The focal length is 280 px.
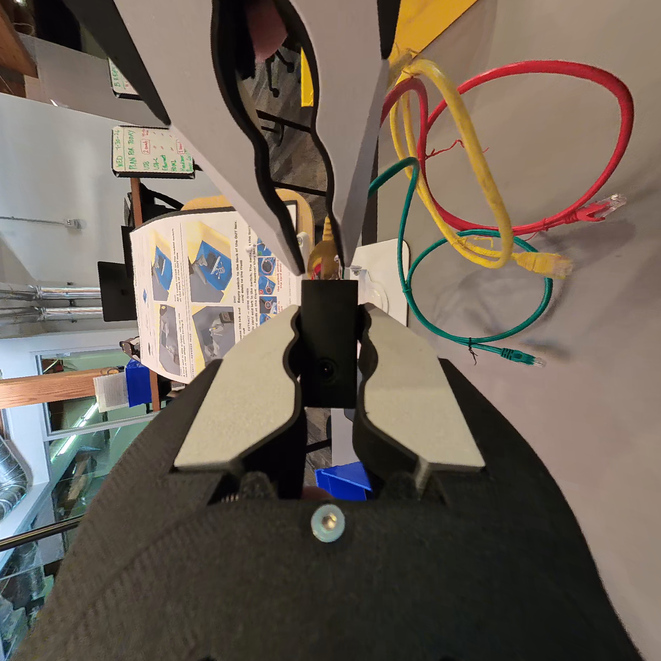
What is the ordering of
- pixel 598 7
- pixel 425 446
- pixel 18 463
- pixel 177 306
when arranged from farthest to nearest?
pixel 18 463 → pixel 177 306 → pixel 598 7 → pixel 425 446

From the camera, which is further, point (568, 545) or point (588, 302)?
point (588, 302)

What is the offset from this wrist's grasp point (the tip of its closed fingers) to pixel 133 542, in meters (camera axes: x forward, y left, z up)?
(-0.093, 0.036, -0.049)

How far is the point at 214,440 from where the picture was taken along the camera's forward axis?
67 mm

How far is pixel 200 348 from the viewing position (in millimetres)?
469

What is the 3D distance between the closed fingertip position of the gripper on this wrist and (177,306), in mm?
424

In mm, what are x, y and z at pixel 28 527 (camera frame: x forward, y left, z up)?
(2641, 2874, -1877)

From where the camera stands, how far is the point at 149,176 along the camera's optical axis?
121.5cm

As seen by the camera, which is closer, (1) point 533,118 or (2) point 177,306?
(1) point 533,118

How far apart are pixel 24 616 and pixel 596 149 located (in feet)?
18.554

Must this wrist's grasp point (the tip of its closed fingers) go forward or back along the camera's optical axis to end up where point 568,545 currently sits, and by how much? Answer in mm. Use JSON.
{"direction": "back", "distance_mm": 93}

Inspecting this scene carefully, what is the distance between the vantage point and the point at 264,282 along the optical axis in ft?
1.379

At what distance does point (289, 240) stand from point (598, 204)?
0.272m

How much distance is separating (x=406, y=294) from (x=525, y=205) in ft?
0.530

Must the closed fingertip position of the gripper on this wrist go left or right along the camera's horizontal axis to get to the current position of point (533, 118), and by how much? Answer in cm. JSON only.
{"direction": "right", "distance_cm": 20.6}

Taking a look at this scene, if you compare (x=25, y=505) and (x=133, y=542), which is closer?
(x=133, y=542)

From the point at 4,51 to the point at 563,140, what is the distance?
796.8 cm

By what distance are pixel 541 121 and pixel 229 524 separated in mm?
403

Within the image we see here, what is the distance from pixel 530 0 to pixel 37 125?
5126mm

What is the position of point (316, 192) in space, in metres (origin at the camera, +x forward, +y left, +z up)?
(1.669, 0.086, 0.828)

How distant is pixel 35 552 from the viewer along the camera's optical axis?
121.52 inches

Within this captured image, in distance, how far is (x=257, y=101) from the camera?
330.3cm

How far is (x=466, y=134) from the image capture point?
133mm

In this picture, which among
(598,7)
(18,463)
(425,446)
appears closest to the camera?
(425,446)

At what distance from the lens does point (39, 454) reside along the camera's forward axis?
304.2 centimetres

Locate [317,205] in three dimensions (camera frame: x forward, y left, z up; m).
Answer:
(2.210, 0.100, 1.000)

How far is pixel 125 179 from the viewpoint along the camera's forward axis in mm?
3659
